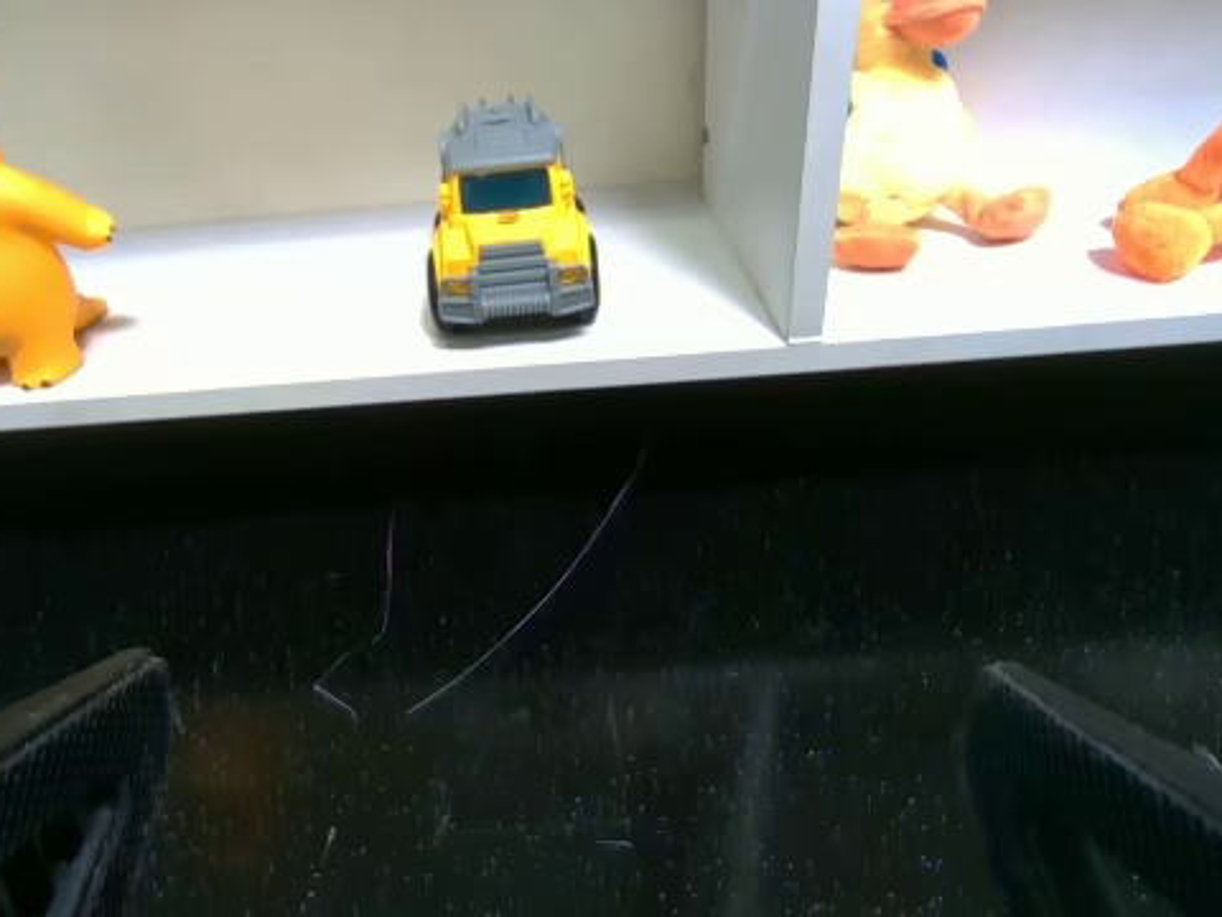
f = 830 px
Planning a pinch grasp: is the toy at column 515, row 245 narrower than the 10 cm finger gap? yes
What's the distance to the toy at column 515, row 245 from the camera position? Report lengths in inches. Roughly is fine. 10 in
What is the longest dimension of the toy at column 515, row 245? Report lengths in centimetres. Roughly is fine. 7 cm
